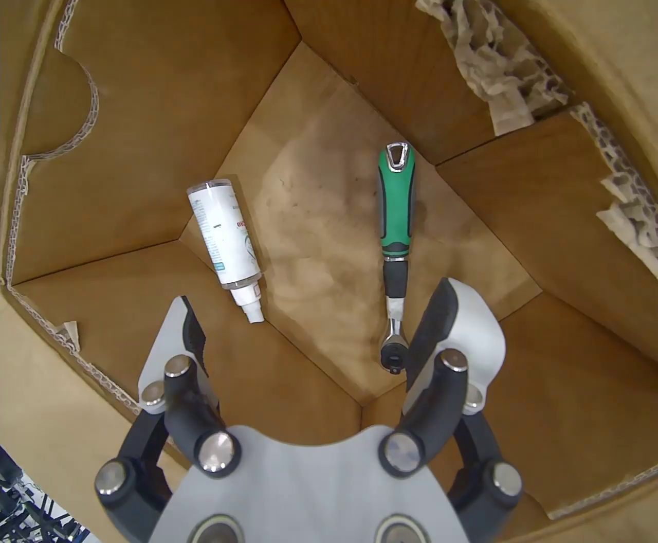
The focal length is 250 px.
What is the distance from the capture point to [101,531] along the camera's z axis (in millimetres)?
157

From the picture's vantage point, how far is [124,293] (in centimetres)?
20.1

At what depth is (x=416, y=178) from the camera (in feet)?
0.656

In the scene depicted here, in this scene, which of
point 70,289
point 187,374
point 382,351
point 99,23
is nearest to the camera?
point 187,374

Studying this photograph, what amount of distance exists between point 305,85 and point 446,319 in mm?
208

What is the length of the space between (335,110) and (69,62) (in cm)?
16.4

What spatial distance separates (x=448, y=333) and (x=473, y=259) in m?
0.162

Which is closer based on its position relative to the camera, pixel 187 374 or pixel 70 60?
pixel 187 374

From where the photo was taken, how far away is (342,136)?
0.202m

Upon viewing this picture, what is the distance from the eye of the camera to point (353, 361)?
274mm

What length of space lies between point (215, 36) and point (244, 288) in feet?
0.626

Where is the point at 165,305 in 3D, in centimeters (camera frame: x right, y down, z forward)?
(-13.4, 2.9, 21.7)

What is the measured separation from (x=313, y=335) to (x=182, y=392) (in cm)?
21.3

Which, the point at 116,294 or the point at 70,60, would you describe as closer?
the point at 70,60

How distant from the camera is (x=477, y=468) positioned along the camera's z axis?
0.070 m

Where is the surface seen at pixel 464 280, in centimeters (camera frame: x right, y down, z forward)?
(13.0, 0.8, 21.8)

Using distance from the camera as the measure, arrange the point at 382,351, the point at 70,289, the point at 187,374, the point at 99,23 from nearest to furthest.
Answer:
the point at 187,374
the point at 99,23
the point at 70,289
the point at 382,351

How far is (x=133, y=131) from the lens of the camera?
15.3 centimetres

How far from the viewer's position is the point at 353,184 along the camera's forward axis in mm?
214

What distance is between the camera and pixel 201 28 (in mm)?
135

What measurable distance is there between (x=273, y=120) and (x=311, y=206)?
0.081 meters

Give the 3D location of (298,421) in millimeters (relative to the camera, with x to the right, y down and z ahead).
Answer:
(-18, 130, 218)

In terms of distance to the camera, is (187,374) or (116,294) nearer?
(187,374)
